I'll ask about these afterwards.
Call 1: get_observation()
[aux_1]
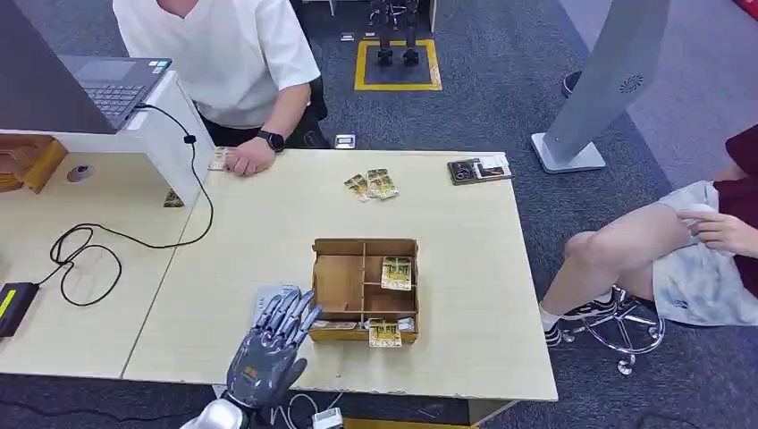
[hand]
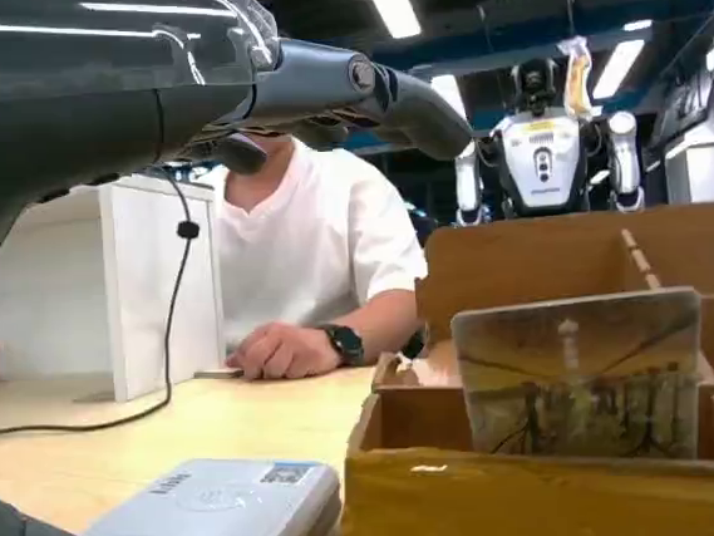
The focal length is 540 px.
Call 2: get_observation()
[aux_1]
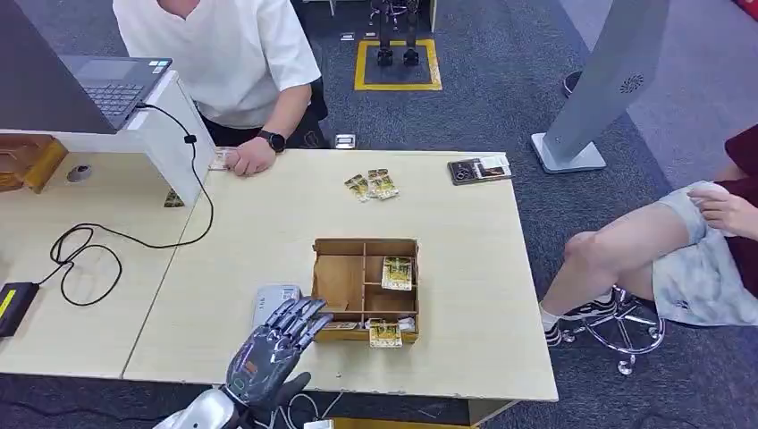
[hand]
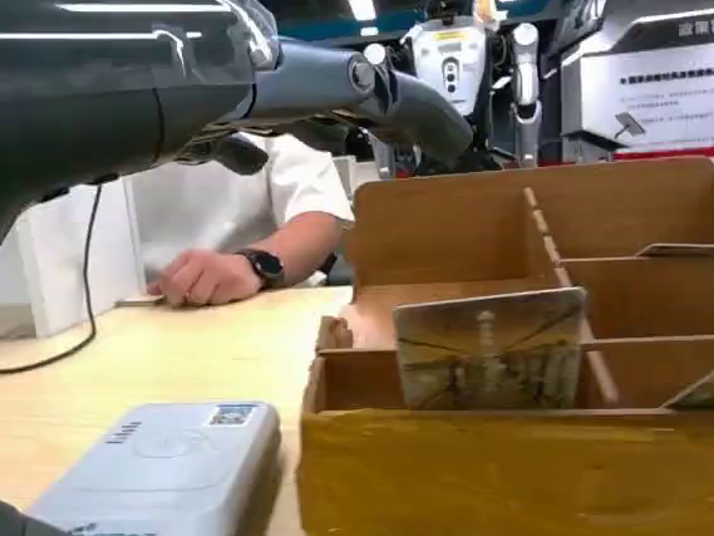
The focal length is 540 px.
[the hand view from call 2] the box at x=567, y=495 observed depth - 17 cm
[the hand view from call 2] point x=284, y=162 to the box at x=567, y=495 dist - 79 cm
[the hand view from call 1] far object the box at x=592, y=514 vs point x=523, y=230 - point x=523, y=230
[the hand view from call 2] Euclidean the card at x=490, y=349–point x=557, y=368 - 2 cm
